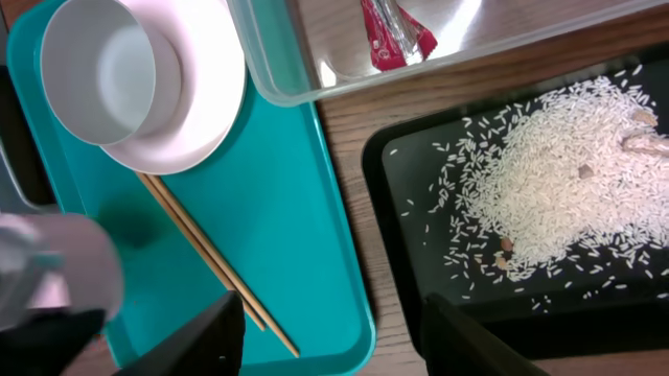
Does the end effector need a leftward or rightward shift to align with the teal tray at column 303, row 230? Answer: left
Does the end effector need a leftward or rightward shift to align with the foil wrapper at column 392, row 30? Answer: right
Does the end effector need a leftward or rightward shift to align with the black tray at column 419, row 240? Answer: right
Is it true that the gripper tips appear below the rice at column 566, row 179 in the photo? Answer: yes
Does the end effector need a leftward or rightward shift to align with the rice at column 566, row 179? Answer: right
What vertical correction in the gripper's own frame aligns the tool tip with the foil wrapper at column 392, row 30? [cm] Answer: 7.2cm up
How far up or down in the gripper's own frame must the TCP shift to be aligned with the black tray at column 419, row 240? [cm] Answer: 8.7cm down
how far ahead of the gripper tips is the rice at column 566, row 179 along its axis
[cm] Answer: 15.3cm
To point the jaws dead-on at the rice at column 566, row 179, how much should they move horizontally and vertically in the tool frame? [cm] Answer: 16.8cm right / 2.5cm down
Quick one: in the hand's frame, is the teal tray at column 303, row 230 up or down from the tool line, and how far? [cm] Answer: 9.2cm down
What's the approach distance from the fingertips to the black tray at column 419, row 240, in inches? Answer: 6.6in
